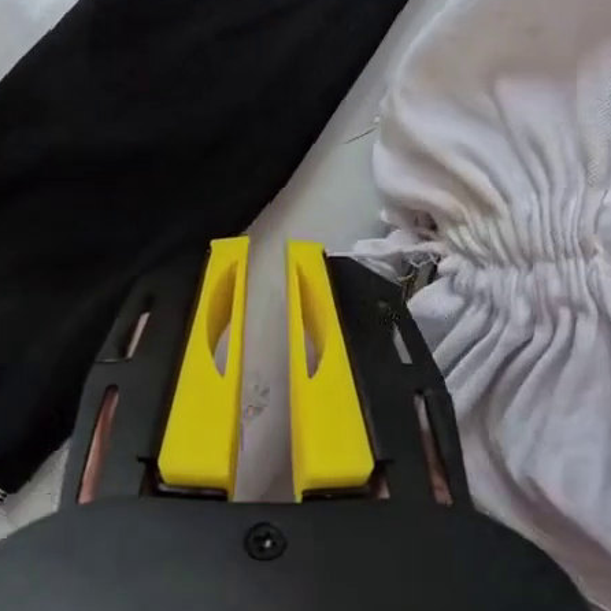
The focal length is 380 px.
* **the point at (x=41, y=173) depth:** 20.1 centimetres
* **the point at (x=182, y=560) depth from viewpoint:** 4.9 centimetres
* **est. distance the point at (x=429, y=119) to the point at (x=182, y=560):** 15.8 centimetres
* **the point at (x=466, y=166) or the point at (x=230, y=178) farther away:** the point at (x=230, y=178)
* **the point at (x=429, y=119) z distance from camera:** 13.8 centimetres
